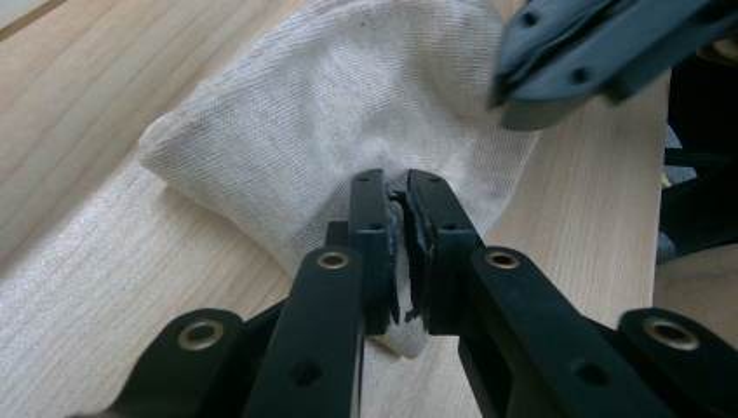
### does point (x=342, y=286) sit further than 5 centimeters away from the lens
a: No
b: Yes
b

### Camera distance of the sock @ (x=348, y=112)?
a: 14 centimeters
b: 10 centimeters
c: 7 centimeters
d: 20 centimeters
b

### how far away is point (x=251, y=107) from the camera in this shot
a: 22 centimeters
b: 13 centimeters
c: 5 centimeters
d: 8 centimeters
d

